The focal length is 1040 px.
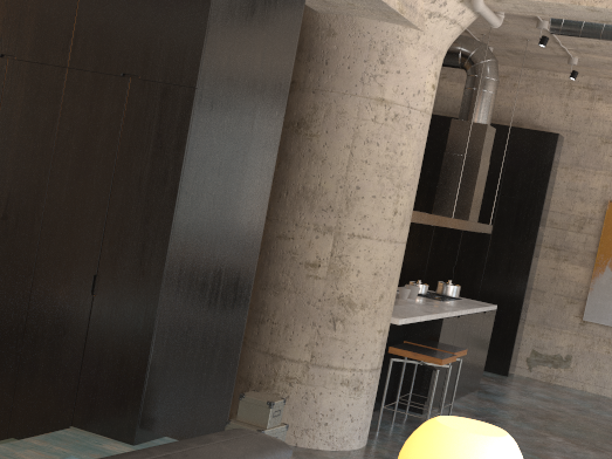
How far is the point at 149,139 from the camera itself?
16.2ft

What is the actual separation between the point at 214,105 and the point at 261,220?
917 millimetres

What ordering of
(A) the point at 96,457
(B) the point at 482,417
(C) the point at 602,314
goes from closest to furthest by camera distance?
(A) the point at 96,457 < (B) the point at 482,417 < (C) the point at 602,314

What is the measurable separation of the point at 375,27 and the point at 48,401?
351 centimetres

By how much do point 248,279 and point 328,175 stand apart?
1.72 m

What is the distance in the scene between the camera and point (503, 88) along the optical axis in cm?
1325

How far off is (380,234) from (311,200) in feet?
1.80

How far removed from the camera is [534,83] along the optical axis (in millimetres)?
13102

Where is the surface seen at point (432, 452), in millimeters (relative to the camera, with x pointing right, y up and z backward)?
(426, -751, -3456)

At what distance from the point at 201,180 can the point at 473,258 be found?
8283 mm

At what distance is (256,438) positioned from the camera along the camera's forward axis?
2744 mm

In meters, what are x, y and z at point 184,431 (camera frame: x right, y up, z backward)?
(-0.64, -1.05, -5.37)

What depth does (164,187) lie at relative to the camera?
4.90 m

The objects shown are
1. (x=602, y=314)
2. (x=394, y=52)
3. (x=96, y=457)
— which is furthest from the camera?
(x=602, y=314)

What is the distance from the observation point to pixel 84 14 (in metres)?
5.11

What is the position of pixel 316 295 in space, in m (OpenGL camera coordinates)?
(0.07, -0.47, -7.29)

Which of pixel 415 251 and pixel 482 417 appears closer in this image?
pixel 482 417

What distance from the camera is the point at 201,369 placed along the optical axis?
5.43m

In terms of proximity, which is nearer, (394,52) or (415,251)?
(394,52)

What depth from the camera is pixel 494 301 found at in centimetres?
1278

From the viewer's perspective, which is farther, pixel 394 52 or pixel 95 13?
pixel 394 52

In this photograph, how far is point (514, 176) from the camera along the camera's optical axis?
1275 centimetres

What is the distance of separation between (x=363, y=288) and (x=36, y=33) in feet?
10.1
